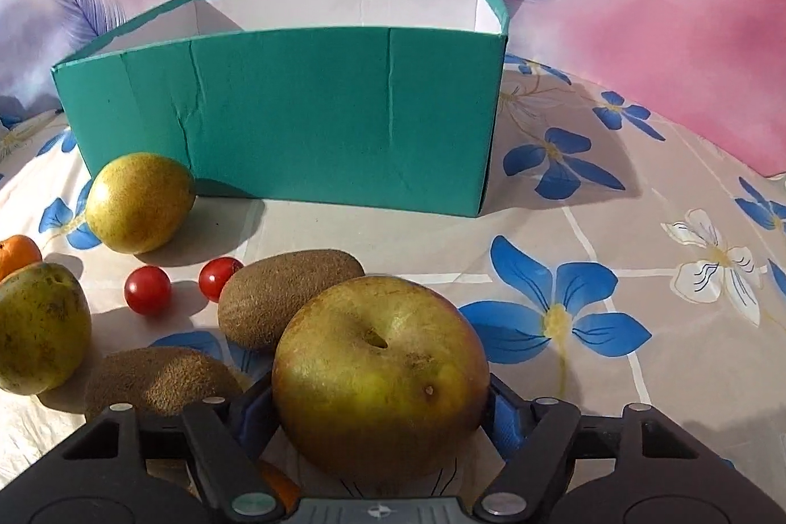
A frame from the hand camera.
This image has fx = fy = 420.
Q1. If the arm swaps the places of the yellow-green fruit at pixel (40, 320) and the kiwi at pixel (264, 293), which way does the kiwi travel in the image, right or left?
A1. left

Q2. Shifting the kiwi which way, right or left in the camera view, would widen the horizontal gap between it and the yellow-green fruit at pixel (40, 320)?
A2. right

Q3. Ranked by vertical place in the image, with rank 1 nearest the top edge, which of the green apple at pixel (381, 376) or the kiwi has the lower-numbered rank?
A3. the kiwi

